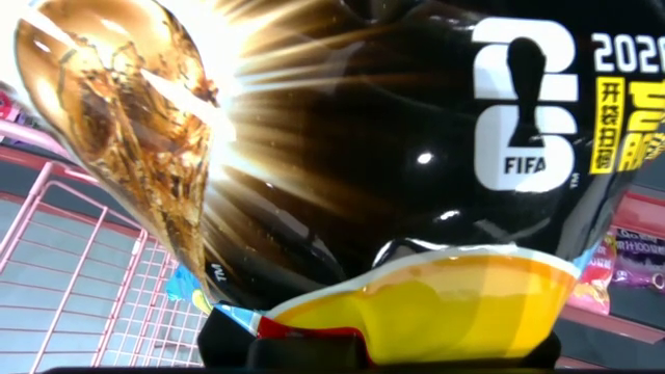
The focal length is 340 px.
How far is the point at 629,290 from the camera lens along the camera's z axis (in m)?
0.698

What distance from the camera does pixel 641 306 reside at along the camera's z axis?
0.686m

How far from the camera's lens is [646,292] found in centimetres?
69.8
